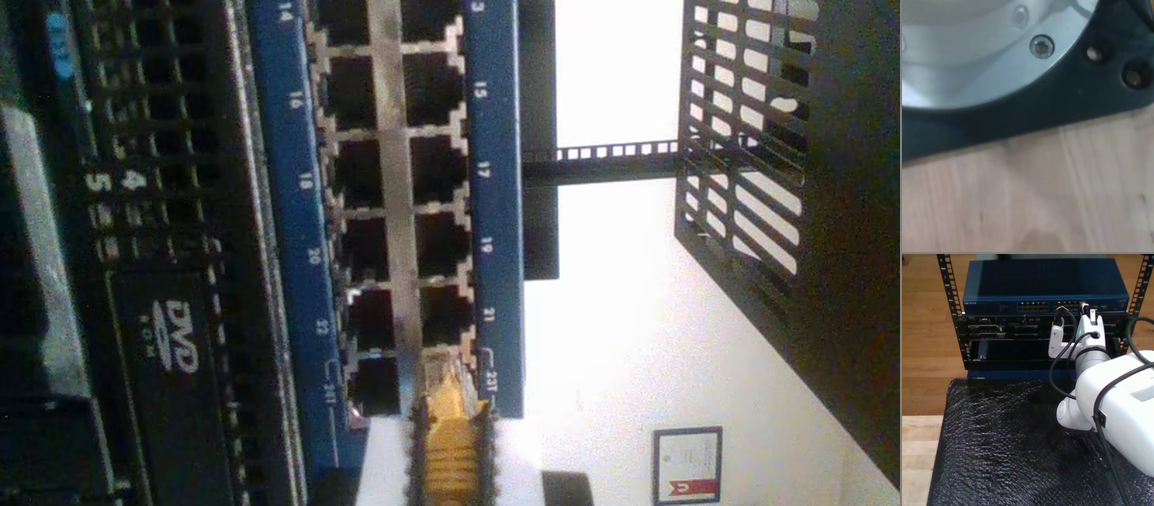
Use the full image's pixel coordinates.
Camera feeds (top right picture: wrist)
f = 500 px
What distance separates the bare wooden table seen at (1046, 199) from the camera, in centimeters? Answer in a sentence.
From the viewpoint of this photo, the bare wooden table seen at (1046, 199) is 19 cm away.
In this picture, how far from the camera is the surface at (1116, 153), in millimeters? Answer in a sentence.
Along the camera's viewing axis, the surface at (1116, 153) is 193 mm out.
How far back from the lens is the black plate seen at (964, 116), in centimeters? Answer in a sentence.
The black plate seen at (964, 116) sits 16 cm from the camera.
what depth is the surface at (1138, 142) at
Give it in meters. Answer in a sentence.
The estimated depth of the surface at (1138, 142) from the camera is 0.19 m.
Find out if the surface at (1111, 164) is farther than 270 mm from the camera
No
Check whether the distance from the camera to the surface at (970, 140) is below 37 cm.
Yes
